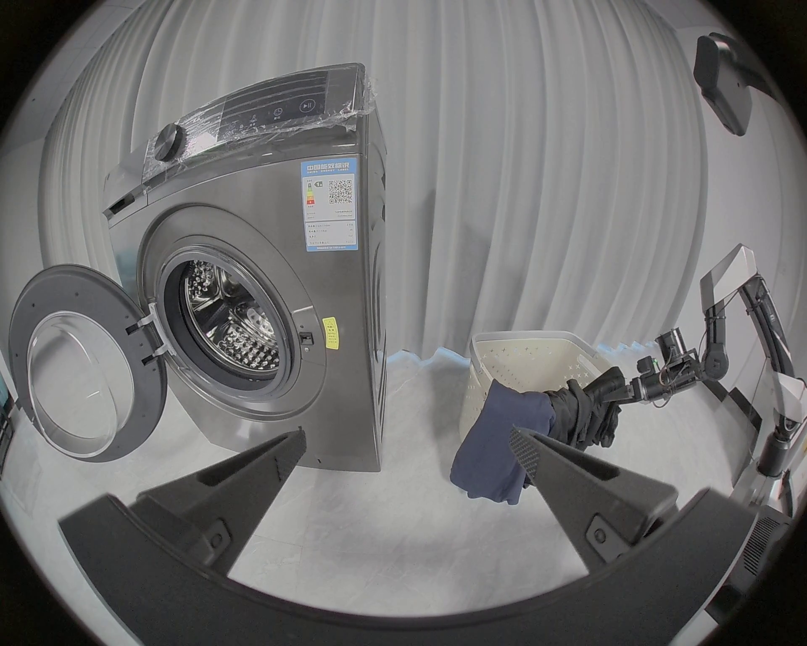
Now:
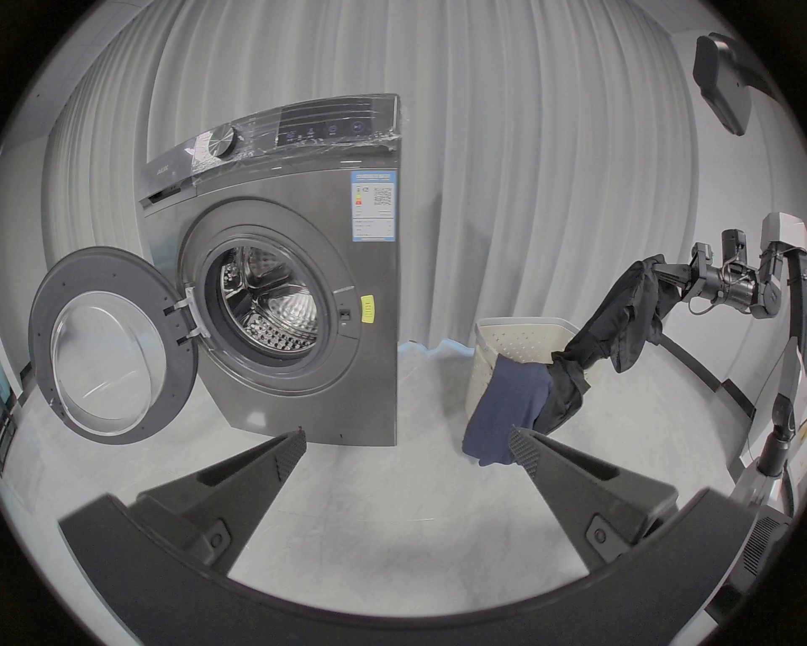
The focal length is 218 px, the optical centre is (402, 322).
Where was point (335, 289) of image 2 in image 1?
[293, 308]
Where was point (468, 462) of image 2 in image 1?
[457, 492]
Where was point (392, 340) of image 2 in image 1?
[363, 364]
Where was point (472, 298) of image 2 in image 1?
[469, 306]
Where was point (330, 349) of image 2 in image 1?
[295, 375]
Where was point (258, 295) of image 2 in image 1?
[236, 304]
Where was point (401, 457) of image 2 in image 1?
[385, 484]
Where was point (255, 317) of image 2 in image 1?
[233, 328]
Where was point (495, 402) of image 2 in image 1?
[488, 436]
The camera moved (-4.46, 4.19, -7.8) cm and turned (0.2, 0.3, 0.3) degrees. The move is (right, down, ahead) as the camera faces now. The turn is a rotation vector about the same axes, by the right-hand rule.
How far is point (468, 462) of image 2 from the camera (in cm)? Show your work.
In image 1: (457, 492)
Lens distortion: too large to triangulate
Depth ≈ 58.8 cm
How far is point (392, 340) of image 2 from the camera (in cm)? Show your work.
In image 1: (363, 364)
Lens distortion: small
With the camera's turn undone = (363, 364) rotated by (-0.2, -0.3, -0.3) degrees = (362, 365)
Shift in x = 362 − 392 = -30 px
Pixels from centre = 362 − 402 = -40 px
Depth = (focal length × move right − pixels from centre × move ahead) ÷ shift = (218 × (-4.46) − (-40) × (-7.8)) ÷ (-30) = (-972.28 − 312) ÷ (-30) = -1284.28 ÷ (-30) = 42.8 cm
